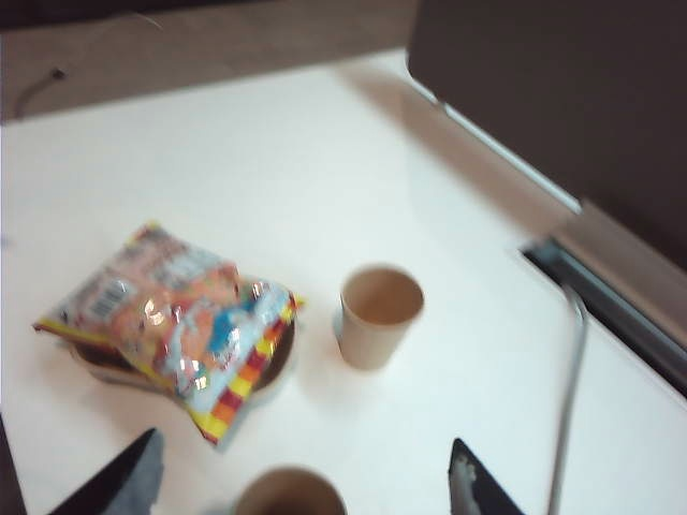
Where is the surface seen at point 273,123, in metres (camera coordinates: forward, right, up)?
(0.749, -0.117, 0.202)

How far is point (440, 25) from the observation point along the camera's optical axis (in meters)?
0.761

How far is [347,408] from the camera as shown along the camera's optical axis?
45.1 centimetres

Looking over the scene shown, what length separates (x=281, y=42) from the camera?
2.792 m

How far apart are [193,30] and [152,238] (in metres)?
2.720

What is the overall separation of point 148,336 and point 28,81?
241.2cm

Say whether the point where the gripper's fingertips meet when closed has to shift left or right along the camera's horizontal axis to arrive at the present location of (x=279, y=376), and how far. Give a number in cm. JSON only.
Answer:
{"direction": "left", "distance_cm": 5.0}

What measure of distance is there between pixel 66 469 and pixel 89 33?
280.7cm

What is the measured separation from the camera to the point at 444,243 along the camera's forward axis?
62.1 centimetres

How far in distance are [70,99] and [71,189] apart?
6.199ft

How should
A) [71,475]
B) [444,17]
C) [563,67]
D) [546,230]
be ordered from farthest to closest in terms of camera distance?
[444,17] → [546,230] → [563,67] → [71,475]

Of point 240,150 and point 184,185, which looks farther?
point 240,150

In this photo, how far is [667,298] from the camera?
22.86 inches

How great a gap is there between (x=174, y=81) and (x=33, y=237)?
206.6 centimetres

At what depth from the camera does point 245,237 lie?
1.900 feet

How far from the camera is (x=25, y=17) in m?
2.527

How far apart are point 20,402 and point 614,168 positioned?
2.232ft

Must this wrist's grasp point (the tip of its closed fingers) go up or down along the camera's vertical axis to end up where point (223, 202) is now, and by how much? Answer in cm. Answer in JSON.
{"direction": "up", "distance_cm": 10.5}

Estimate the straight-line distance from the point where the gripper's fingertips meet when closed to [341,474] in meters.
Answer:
0.346

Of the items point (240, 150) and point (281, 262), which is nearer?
point (281, 262)

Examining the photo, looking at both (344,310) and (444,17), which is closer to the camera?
(344,310)

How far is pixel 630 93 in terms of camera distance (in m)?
0.561

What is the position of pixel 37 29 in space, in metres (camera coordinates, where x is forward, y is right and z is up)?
(2.536, -1.628, 1.180)

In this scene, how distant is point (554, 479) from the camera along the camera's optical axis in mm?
432

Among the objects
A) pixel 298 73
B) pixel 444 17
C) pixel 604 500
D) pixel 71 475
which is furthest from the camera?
pixel 298 73

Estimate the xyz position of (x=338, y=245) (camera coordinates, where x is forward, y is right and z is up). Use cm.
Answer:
(59.2, -1.3, 1.3)

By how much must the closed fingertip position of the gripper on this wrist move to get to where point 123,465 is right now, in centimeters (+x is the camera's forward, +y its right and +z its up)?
(-1.4, -2.9, 0.2)
